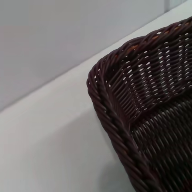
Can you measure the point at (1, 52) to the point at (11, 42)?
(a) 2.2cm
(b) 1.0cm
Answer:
a
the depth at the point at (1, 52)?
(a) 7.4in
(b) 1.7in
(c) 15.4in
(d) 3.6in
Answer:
c
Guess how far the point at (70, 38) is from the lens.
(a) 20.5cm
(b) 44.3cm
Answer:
b
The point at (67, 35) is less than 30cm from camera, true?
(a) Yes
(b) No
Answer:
b
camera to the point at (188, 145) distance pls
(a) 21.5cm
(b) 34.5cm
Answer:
b
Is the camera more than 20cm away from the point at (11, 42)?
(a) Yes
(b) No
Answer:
a
